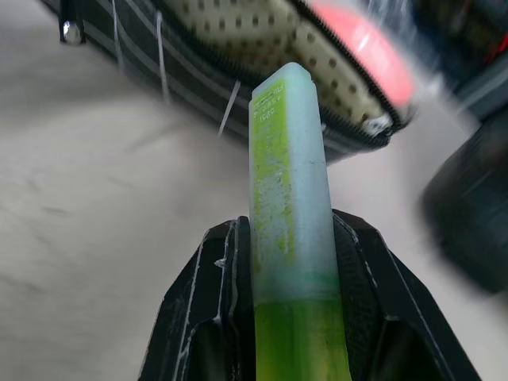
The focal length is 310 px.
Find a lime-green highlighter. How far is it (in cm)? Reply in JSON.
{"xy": [300, 340], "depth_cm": 6.7}
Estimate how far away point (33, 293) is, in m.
0.144
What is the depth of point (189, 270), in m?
0.069
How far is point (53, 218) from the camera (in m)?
0.161
